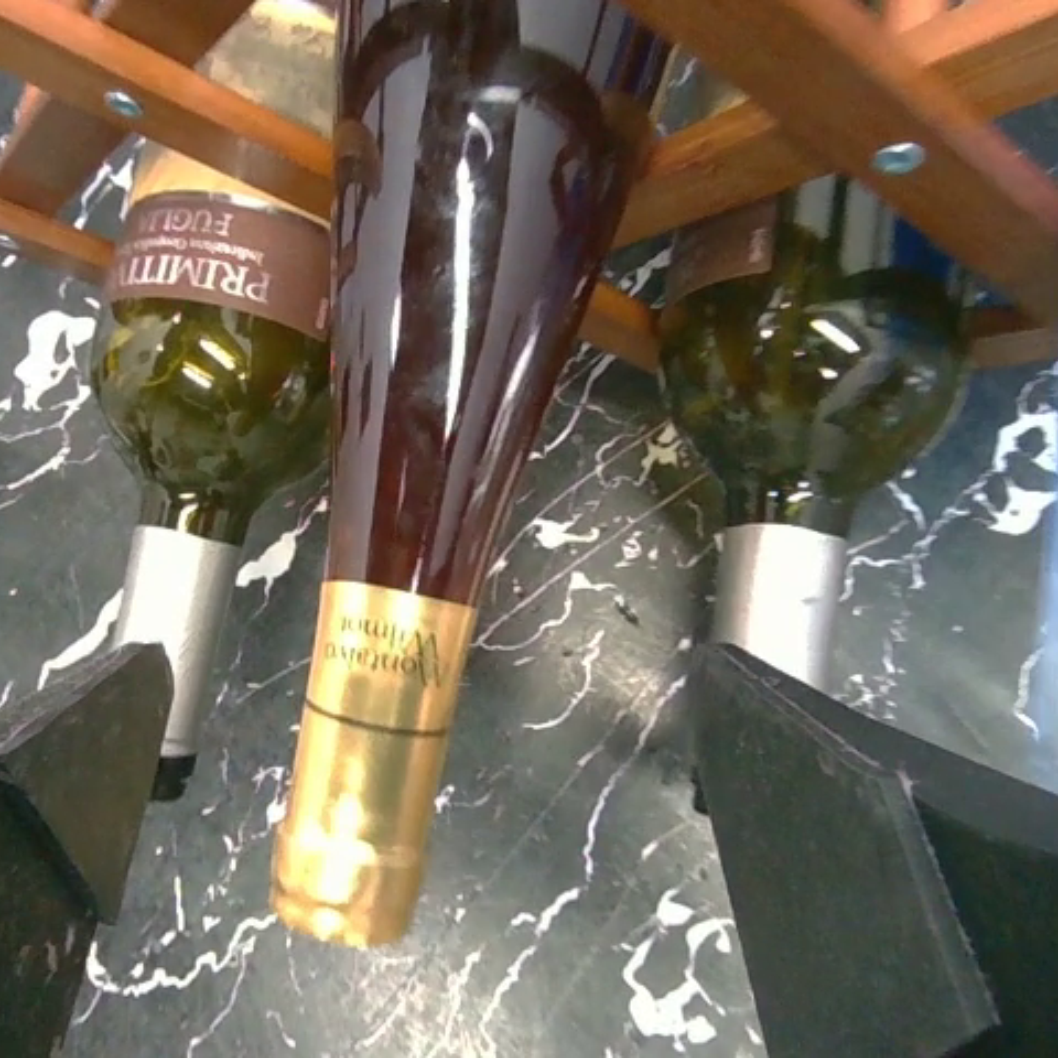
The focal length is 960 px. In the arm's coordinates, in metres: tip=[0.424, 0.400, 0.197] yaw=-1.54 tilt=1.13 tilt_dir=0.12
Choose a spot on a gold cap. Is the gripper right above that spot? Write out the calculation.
Gold cap: pixel (369, 772)
Spot straight below the gripper: (450, 678)
Error right in the image ≈ -0.015 m
Error up in the image ≈ -0.017 m
Image right, in the arm's axes = (cos(yaw), sin(yaw)) = (cos(-1.54), sin(-1.54)) = (0.031, -1.000)
Image up, in the arm's axes = (-sin(yaw), cos(yaw)) = (1.000, 0.031)
Move = error right * image right + error up * image up = -0.015 * (0.031, -1.000) + (-0.017) * (1.000, 0.031) = (-0.017, 0.014) m
Goal = tip + move = (0.424, 0.400) + (-0.017, 0.014) = (0.407, 0.414) m
Distance to move = sqrt((-0.017)^2 + 0.014^2) = 0.022 m
Lined up (within 0.02 m)? 0.022 >= 0.02, so no
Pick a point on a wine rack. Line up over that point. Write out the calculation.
Wine rack: pixel (873, 89)
Spot straight below the gripper: (450, 678)
Error right in the image ≈ 0.075 m
Error up in the image ≈ 0.089 m
Image right, in the arm's axes = (cos(yaw), sin(yaw)) = (cos(-1.54), sin(-1.54)) = (0.031, -1.000)
Image up, in the arm's axes = (-sin(yaw), cos(yaw)) = (1.000, 0.031)
Move = error right * image right + error up * image up = 0.075 * (0.031, -1.000) + 0.089 * (1.000, 0.031) = (0.091, -0.072) m
Goal = tip + move = (0.424, 0.400) + (0.091, -0.072) = (0.515, 0.328) m
Distance to move = sqrt(0.091^2 + (-0.072)^2) = 0.116 m
Lined up before the move (within 0.02 m)? 0.116 >= 0.02, so no
